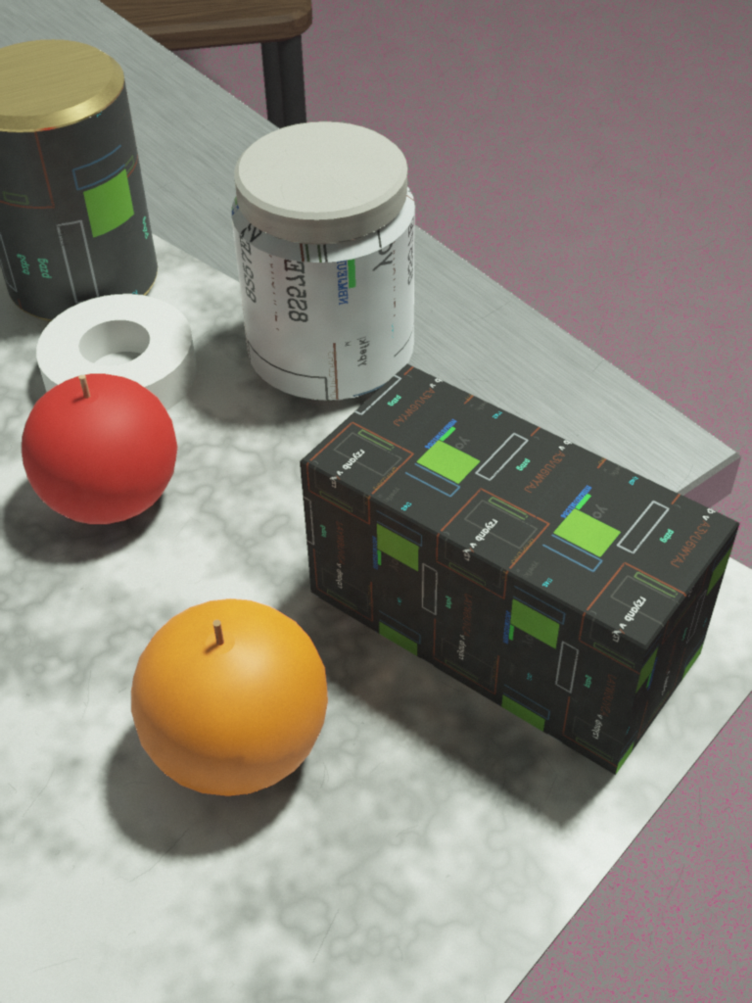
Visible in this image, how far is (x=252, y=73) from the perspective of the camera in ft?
7.22

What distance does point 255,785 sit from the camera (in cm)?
39.7

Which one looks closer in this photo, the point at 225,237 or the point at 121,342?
the point at 121,342

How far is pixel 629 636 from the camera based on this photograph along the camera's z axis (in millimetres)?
374

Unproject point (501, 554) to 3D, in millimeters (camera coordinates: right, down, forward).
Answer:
(40, 17, 396)

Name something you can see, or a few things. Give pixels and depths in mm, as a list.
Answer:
- can [70,180]: 536 mm
- box [513,560]: 395 mm

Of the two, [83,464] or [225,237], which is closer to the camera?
[83,464]

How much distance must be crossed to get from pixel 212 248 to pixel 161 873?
0.34 meters

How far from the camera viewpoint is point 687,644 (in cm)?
42.7

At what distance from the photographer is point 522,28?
7.540ft

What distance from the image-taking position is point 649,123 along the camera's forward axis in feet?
6.78

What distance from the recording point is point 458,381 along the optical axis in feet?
1.86

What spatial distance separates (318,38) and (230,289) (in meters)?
1.83

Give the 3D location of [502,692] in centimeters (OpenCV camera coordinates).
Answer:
(4.5, 6.7, 43.8)

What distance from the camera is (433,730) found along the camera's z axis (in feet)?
1.44

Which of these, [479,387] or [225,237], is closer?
[479,387]

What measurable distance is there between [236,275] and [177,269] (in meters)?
0.03

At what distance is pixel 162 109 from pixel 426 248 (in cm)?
20.8
